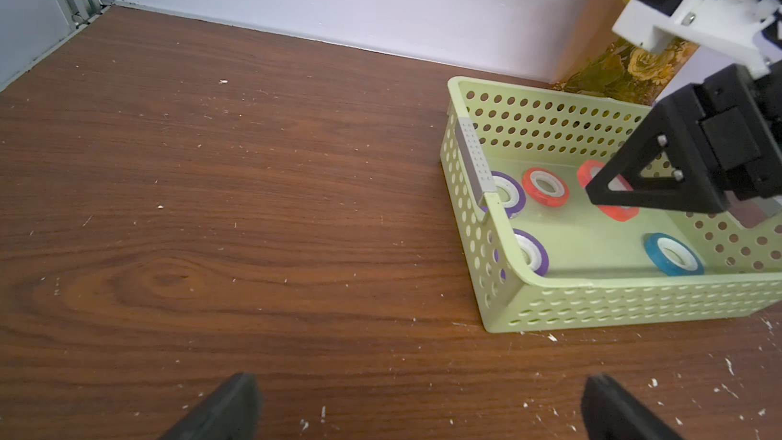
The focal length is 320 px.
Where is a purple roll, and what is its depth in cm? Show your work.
Position in the image: (506, 182)
Edges: (504, 173), (519, 213)
Apparent size = √((519 - 504)² + (213 - 173)²) = 43 px
Actual size ≈ 4.6 cm
Distance = focal length × actual size / apparent size = 320 × 4.6 / 43 = 34.2 cm
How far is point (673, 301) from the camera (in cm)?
23.2
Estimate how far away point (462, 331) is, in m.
0.235
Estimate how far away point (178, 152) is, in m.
0.289
